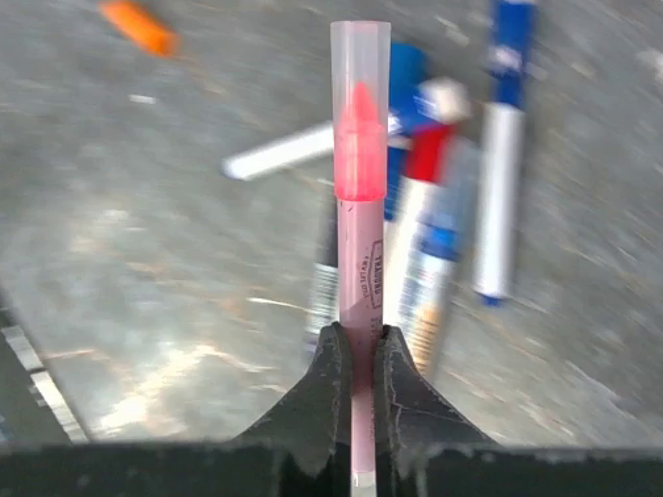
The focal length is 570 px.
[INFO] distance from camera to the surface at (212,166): 26cm
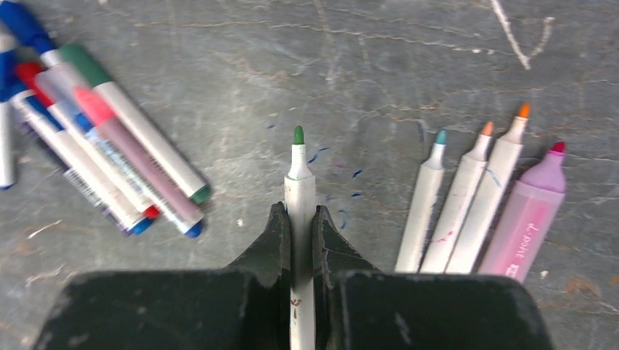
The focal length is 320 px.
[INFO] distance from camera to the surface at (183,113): 19cm
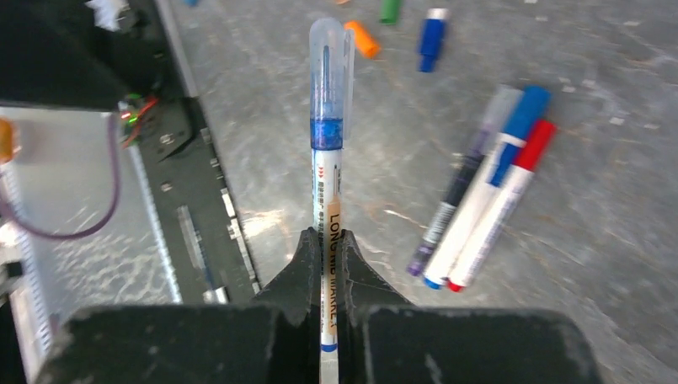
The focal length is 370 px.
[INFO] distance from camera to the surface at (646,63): 20cm
